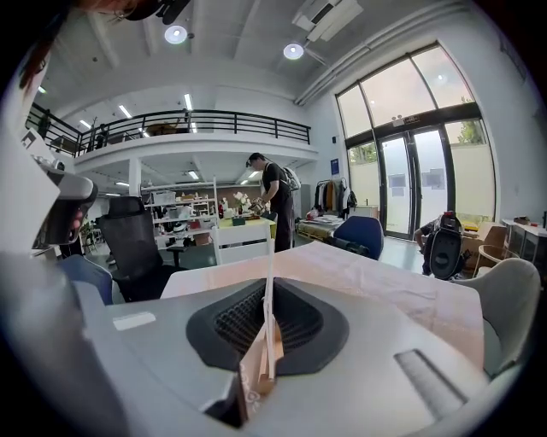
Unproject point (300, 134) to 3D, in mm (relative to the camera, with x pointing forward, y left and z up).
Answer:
(4033, -966, 2861)

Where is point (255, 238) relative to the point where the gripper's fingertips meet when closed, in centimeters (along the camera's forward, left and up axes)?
(71.0, 10.1, -9.2)

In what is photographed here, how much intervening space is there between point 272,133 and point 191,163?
299.9cm

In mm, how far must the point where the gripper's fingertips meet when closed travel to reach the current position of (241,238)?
706

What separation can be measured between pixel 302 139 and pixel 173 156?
4042 millimetres

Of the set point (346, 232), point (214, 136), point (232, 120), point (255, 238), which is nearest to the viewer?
point (255, 238)

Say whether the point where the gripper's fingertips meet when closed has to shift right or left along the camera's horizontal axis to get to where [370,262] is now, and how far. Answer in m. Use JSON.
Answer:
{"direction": "right", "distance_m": 0.377}

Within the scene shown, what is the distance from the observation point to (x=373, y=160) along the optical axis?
2.70 meters

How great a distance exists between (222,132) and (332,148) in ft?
10.64

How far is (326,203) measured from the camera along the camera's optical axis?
346.7 cm

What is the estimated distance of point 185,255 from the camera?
108.24 inches

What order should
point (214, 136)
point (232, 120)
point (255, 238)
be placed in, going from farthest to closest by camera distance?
point (232, 120), point (214, 136), point (255, 238)

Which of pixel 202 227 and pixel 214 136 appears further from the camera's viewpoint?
pixel 202 227

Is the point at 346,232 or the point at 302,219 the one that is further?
the point at 302,219

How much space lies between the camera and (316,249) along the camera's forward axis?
0.59m

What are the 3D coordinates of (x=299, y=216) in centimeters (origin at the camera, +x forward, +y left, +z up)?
(451.3, -94.7, -1.4)

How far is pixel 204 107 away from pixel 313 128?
168.06 inches

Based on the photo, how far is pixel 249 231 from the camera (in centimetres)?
80.4

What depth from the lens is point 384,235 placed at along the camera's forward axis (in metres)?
2.68

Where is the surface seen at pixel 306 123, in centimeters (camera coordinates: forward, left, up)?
(414.6, -125.6, 347.4)

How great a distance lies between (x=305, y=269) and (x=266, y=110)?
482.6 centimetres

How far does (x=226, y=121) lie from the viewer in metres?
3.07

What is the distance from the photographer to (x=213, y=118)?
285.9 cm

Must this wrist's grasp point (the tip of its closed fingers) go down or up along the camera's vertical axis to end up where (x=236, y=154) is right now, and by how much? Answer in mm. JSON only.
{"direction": "up", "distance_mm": 1745}

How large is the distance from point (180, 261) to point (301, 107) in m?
6.29

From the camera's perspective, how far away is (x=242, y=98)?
3.24 m
